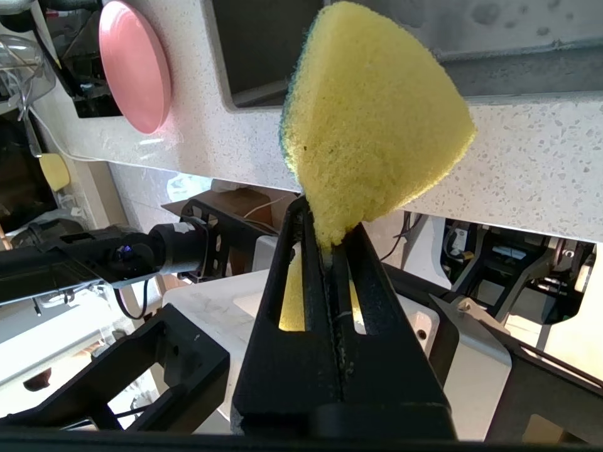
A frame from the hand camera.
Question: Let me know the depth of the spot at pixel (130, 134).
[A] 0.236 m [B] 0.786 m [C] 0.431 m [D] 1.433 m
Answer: B

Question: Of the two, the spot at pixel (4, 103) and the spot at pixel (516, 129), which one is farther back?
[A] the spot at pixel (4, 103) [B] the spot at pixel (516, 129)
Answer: A

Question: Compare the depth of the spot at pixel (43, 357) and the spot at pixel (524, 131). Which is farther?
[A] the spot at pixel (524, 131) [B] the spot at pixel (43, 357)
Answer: B

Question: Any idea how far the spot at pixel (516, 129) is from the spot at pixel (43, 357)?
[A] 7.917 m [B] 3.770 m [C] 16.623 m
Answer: B

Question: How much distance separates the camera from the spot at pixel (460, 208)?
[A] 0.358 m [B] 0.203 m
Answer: A

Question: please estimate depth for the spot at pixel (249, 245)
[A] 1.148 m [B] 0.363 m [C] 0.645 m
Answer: C

